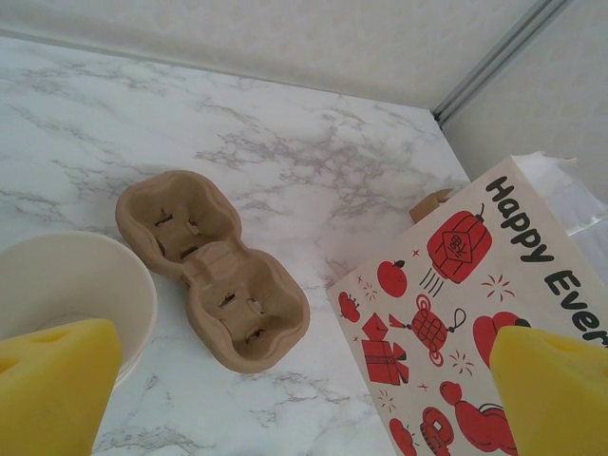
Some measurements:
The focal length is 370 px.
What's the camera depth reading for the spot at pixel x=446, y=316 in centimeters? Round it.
32 cm
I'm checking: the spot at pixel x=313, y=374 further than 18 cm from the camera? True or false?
True
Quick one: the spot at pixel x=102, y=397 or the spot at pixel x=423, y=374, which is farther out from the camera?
The spot at pixel x=423, y=374
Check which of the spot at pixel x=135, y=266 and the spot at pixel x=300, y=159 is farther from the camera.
The spot at pixel x=300, y=159
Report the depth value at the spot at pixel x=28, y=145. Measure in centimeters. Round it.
39 cm
